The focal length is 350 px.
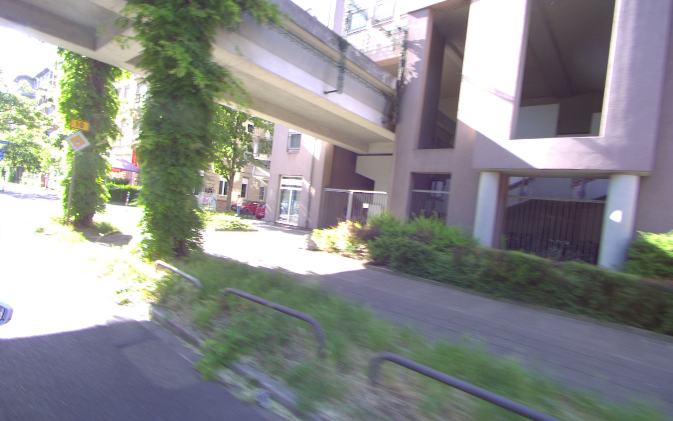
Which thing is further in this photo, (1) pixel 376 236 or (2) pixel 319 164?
(2) pixel 319 164

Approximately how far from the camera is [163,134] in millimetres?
5959

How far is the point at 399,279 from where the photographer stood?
7.41 m

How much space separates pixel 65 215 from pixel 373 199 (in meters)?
15.8

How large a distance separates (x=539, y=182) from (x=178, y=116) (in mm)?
10957

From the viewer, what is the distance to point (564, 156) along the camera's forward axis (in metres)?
8.49

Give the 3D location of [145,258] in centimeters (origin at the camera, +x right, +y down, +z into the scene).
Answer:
(-343, 66, 617)

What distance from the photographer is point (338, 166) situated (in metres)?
19.1

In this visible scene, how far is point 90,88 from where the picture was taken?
373 inches

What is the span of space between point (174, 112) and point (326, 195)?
11973mm

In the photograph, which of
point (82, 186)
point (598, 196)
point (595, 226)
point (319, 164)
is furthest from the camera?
point (319, 164)

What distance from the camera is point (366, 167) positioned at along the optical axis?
1834cm

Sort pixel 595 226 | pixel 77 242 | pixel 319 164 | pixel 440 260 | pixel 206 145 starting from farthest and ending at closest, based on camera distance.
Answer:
pixel 319 164, pixel 595 226, pixel 77 242, pixel 440 260, pixel 206 145

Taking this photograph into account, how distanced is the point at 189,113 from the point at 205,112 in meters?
0.41

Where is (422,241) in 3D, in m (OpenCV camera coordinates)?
(2.16, 0.53, 8.81)

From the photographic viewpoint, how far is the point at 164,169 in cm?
612

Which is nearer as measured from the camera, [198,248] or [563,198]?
[198,248]

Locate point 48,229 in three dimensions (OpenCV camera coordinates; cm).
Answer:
(-781, 26, 932)

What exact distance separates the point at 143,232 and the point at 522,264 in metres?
6.72

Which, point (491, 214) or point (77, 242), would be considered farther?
point (491, 214)

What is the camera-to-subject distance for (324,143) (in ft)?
57.8

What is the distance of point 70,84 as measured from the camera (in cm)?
931

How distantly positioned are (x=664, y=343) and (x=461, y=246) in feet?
13.1
